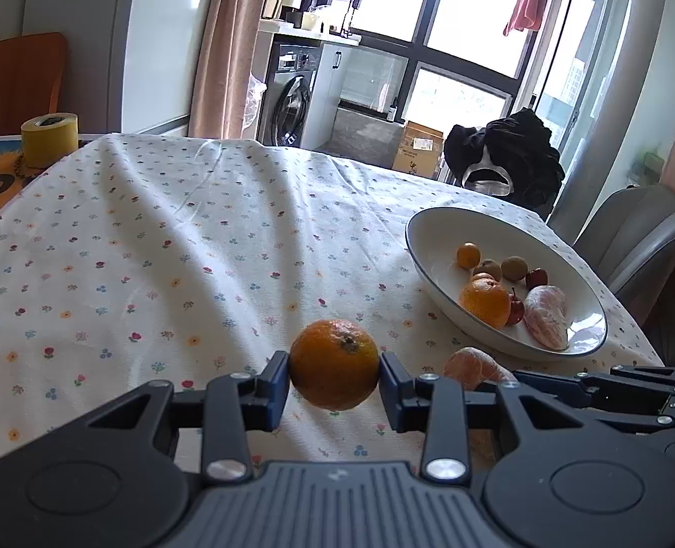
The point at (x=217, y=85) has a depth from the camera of 42 in.
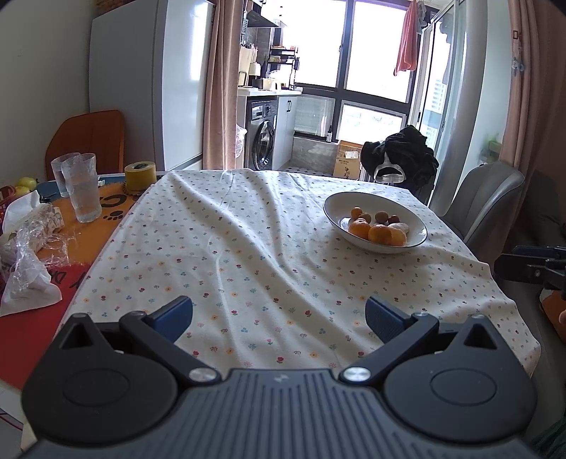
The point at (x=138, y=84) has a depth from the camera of 34 in.
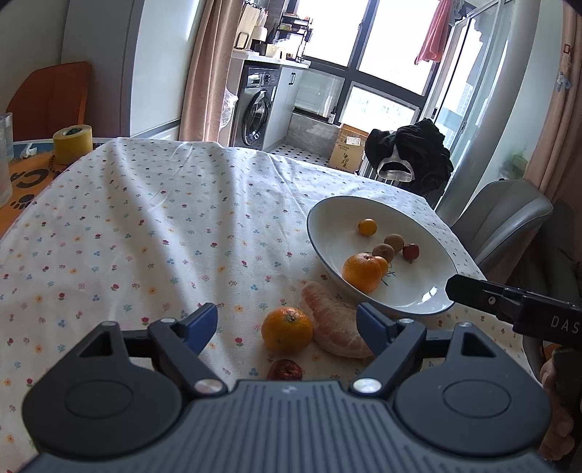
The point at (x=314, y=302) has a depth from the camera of 9 in.
